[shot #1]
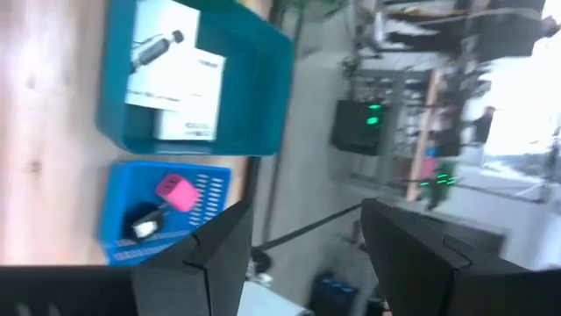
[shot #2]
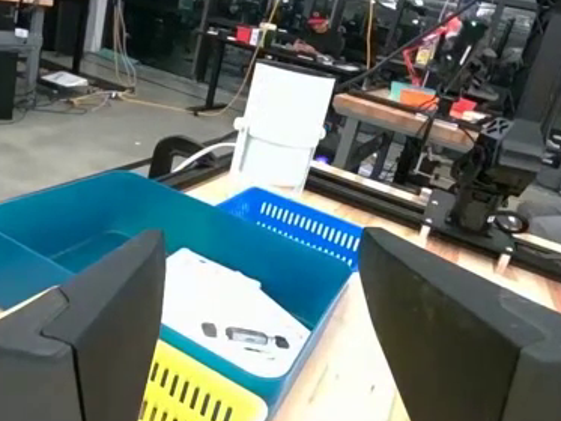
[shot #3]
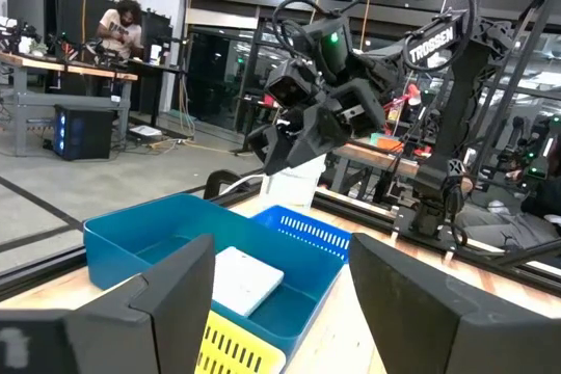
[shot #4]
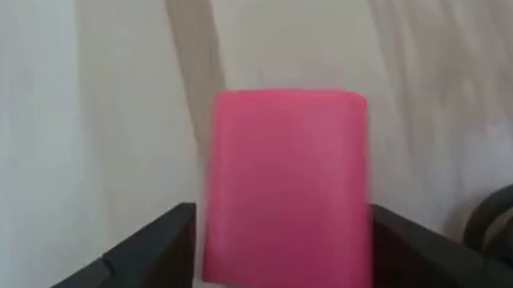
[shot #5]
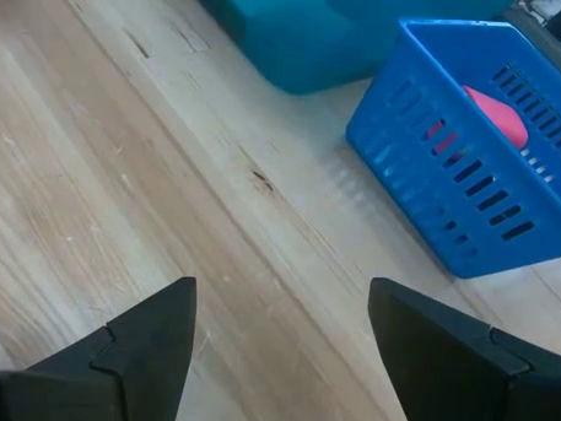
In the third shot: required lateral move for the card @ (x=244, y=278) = left
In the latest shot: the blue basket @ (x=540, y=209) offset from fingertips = right: 93 millimetres, up: 12 millimetres, forward: 37 millimetres
